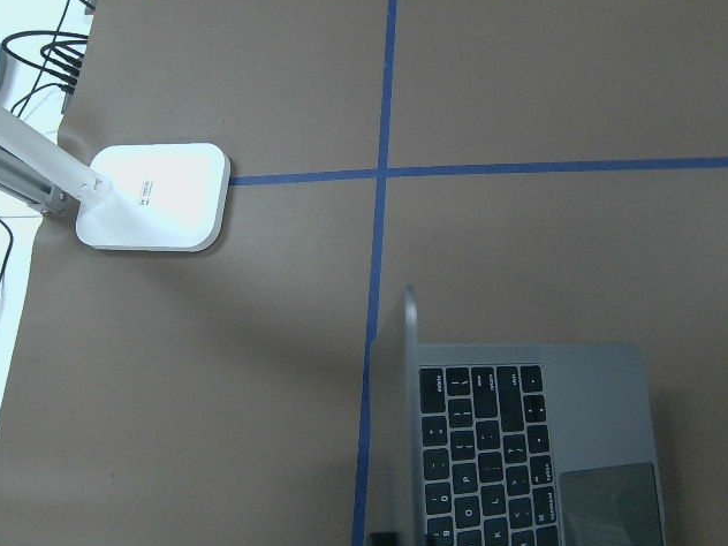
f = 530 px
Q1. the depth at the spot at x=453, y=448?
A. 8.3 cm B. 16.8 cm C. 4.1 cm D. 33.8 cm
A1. D

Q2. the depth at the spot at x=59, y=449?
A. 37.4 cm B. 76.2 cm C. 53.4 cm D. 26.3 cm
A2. C

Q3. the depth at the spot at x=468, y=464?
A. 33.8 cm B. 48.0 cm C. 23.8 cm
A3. A

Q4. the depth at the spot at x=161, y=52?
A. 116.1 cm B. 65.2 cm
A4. B

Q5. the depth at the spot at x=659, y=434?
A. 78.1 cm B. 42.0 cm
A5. B

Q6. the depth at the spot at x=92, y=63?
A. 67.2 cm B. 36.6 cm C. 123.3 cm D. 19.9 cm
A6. A

